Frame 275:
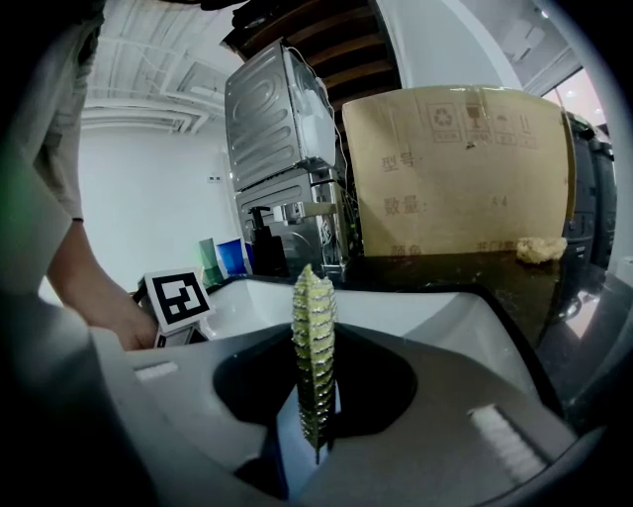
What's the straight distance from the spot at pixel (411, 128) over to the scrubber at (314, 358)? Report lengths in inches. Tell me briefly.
~12.6 inches
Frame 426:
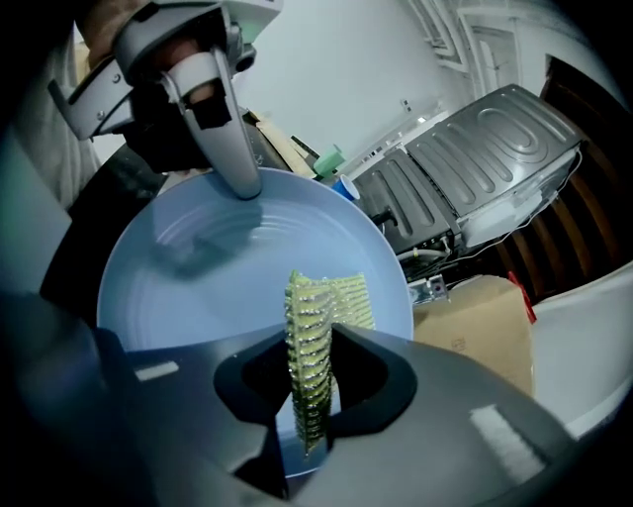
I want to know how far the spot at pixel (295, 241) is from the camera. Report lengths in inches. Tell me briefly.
Depth: 5.6 inches.
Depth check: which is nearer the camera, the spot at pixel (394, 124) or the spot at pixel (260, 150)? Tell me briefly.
Should be the spot at pixel (260, 150).
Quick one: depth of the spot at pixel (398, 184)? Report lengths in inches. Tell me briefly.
About 23.5 inches.
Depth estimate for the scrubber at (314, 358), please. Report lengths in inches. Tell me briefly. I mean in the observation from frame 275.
3.0 inches.
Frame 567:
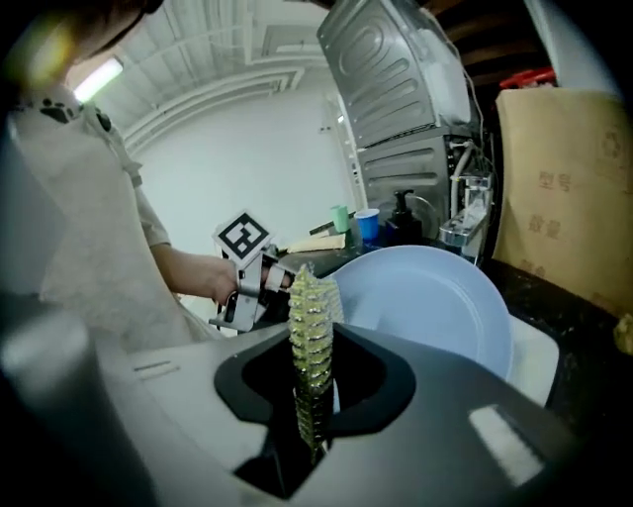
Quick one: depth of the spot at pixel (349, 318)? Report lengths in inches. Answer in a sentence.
That's 8.7 inches.
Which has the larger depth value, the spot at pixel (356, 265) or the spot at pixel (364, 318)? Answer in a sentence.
The spot at pixel (356, 265) sits farther back.
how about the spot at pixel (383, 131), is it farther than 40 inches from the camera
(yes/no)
no
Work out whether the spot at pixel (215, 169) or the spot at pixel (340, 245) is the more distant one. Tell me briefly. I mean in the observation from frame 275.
The spot at pixel (215, 169).
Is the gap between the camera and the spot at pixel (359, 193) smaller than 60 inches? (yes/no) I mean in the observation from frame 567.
no
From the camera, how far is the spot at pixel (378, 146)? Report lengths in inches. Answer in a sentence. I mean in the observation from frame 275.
Its depth is about 8.6 inches.
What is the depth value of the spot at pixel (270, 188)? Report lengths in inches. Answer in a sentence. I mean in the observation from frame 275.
I'd estimate 25.6 inches.
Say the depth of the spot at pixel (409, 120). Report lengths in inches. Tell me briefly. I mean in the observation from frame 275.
Somewhere near 7.0 inches.
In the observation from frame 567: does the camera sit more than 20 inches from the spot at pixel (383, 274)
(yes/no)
no
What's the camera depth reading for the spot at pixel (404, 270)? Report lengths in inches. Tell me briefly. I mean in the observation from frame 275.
Estimated at 8.4 inches.
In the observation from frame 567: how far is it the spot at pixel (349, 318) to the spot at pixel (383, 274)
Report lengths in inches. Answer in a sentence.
It's about 3.4 inches.
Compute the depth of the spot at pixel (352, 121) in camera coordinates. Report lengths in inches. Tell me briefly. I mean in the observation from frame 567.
25.3 inches, roughly.
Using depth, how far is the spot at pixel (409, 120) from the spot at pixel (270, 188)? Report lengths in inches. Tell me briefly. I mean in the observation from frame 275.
Around 24.0 inches.
